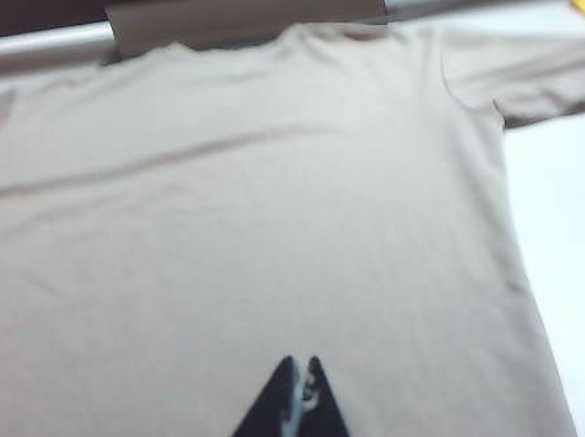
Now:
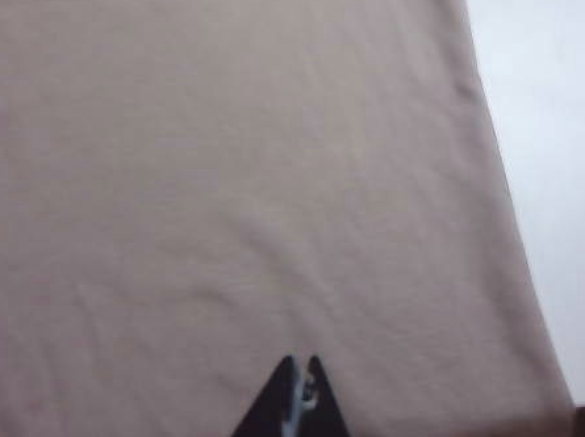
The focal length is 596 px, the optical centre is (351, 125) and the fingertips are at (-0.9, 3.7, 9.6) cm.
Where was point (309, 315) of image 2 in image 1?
out of view
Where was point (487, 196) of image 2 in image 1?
[537, 373]
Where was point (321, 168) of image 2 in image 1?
[387, 346]
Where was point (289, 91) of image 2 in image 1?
[362, 283]
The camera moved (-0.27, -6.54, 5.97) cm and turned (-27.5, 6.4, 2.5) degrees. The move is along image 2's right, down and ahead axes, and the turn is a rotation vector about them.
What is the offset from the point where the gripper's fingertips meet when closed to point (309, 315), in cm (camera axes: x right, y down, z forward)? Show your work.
Same point in image 1: out of view, so can't triangulate
Depth: about 25.5 cm
Right of the camera = (x - centre x) * depth / focal length = (309 - 351) * 25.5 / 596 = -1.8 cm
Down from the camera = (y - centre y) * depth / focal length = (315 - 125) * 25.5 / 596 = 8.1 cm
Offset = (right, down, depth) - fingertips = (-1.8, 8.1, 25.5) - (-0.9, 3.7, 9.6) = (-0.9, 4.4, 15.9) cm
Between the fingers? no
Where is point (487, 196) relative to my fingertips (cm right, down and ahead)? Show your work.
Same point in image 1: (537, 373)
Lens distortion: small
Without the rotation = (537, 373) rotated by (27.5, -6.4, -2.5) degrees = (458, 65)
Disparity in y = 65 - 196 = -131 px
Pixels from centre = 65 - 125 = -60 px
Depth = (focal length * move down - pixels from centre * move ahead) / disparity = (596 * (-6.54) - (-60) * 5.97) / (-131) = (-3897.84 - (-358.2)) / (-131) = -3539.64 / (-131) = 27.0 cm
Right of the camera = (x - centre x) * depth / focal length = (487 - 351) * 27.0 / 596 = 6.2 cm
Down from the camera = (y - centre y) * depth / focal length = (196 - 125) * 27.0 / 596 = 3.2 cm
Offset = (right, down, depth) - fingertips = (6.2, 3.2, 27.0) - (-0.9, 3.7, 9.6) = (7.1, -0.5, 17.4) cm
Between the fingers? no
